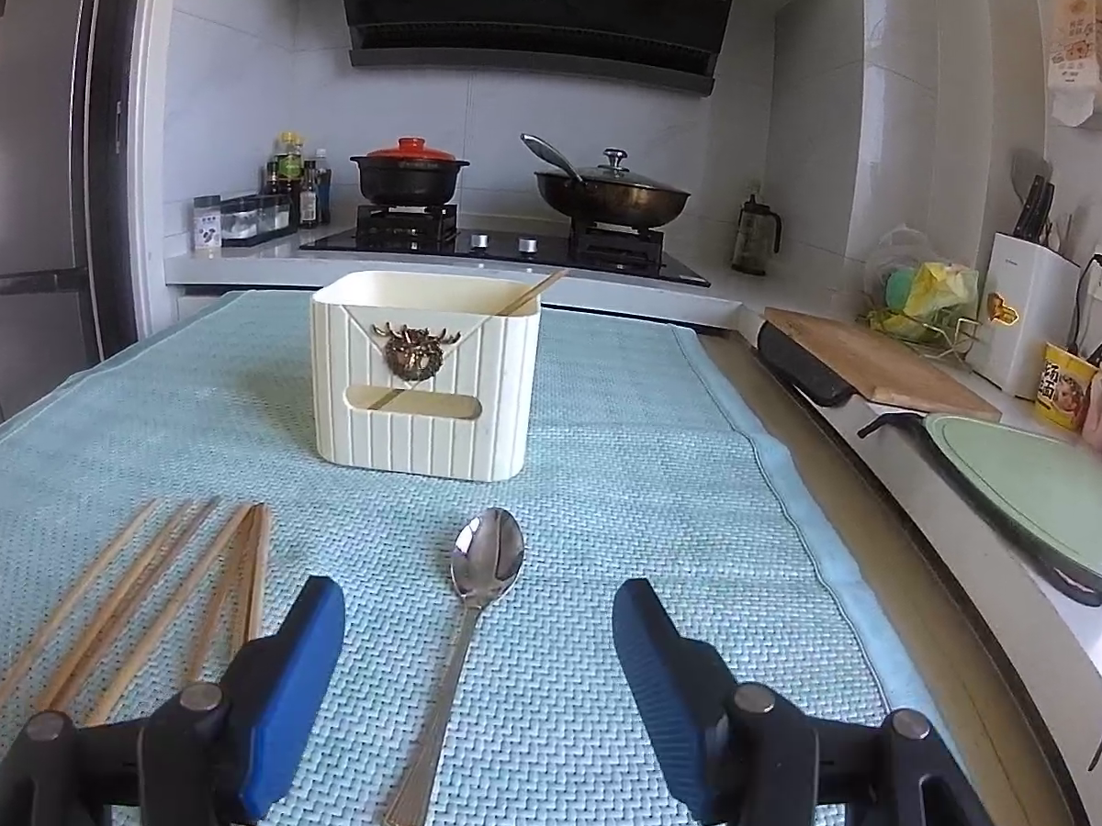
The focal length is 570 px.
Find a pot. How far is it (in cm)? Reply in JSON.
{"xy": [610, 192], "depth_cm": 94.6}
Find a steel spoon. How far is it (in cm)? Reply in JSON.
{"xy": [487, 552], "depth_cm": 31.2}
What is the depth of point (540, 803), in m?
0.190
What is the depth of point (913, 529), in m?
0.374
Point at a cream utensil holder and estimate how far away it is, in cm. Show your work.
Location: (456, 419)
Opposite edges: (312, 363), (531, 384)
Apparent span = √((531 − 312)² + (384 − 363)²) = 220 px
Physical span ≈ 15.4 cm
Distance from the camera = focal length × physical span / apparent span = 570 × 15.4 / 220 = 39.9 cm
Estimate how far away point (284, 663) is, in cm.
8.5
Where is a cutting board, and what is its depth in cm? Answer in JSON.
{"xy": [885, 370], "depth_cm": 49.8}
